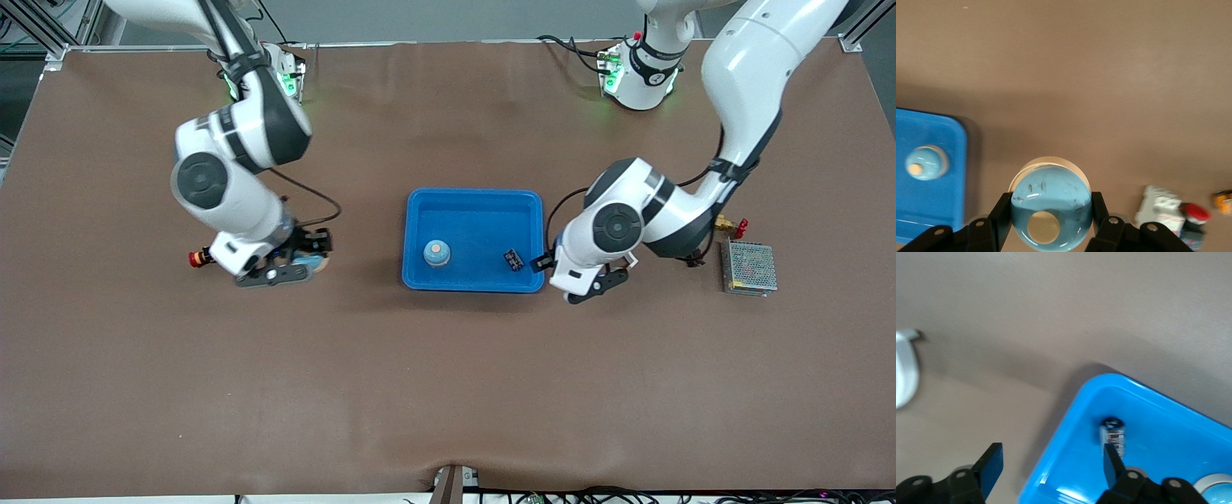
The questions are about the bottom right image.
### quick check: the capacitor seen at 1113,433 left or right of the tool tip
Right, judging by the image.

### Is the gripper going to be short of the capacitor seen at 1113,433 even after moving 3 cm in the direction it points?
yes

